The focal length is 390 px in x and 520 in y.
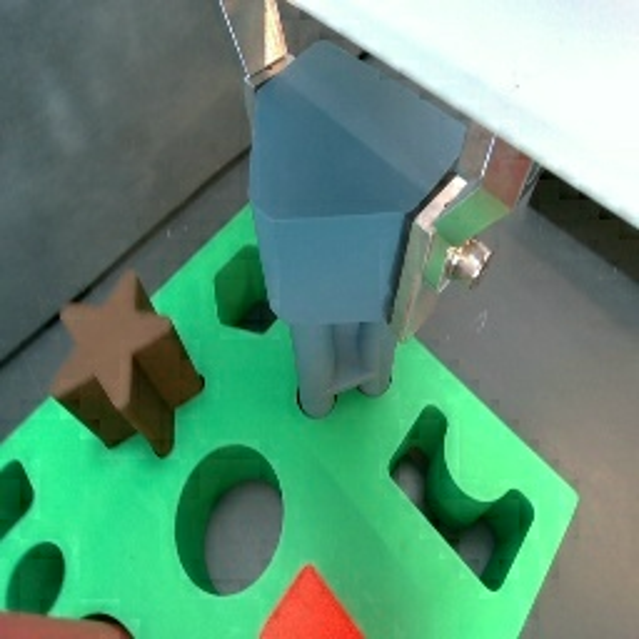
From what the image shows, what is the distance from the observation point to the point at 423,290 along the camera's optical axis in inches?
5.17

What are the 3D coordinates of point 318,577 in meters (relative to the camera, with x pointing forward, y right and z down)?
(0.129, 0.002, 0.064)

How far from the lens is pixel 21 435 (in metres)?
0.21

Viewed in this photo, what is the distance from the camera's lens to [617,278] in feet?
0.95

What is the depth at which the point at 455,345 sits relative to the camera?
10.82 inches

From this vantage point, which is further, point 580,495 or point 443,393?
point 580,495

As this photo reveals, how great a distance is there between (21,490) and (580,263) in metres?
0.39

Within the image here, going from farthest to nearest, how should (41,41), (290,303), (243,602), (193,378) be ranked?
(41,41) > (193,378) > (243,602) > (290,303)

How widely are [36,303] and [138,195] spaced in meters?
0.10

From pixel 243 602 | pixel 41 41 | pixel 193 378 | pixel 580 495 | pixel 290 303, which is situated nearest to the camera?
pixel 290 303

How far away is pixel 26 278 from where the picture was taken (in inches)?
11.32

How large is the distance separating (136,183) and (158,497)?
8.19 inches

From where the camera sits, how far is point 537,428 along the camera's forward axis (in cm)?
24.8

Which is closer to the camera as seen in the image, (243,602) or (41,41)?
(243,602)

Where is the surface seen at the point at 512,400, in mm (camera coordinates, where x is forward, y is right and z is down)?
(256, 133, 39)

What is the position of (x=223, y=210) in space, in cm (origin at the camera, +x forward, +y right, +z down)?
(34.0, -7.7, -7.3)

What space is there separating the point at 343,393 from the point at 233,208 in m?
0.19

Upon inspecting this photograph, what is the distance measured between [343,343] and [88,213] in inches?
9.03

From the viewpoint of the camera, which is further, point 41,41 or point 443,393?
point 41,41

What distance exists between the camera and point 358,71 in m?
0.15

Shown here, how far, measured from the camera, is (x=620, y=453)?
23.9 cm

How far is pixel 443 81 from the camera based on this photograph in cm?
7.5

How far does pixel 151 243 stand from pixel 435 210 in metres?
0.28
